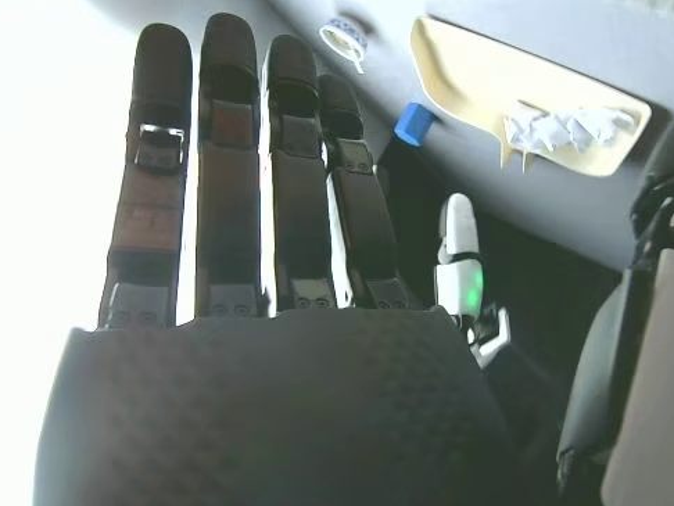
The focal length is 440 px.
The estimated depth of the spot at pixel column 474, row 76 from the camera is 35.0 cm.
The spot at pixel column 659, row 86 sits 24.2 cm from the camera.
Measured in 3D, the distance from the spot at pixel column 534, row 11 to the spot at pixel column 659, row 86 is 8.5 cm.
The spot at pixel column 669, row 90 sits 24.0 cm from the camera.
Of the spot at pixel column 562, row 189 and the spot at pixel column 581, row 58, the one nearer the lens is the spot at pixel column 581, row 58.
